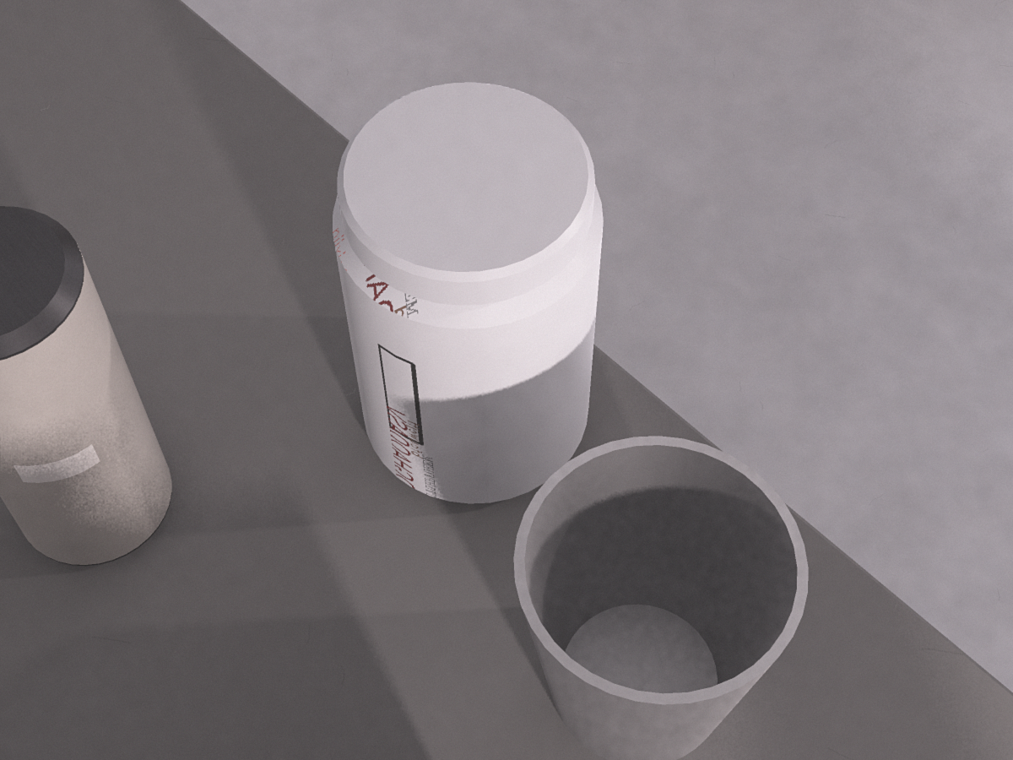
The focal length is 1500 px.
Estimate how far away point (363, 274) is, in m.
0.43
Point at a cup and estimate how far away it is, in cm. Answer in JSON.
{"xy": [657, 591], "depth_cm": 48.8}
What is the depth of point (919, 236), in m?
1.38
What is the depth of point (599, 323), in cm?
132.7
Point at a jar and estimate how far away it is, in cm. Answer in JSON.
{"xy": [470, 287], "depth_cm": 41.2}
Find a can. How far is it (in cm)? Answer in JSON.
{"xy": [69, 406], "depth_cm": 42.9}
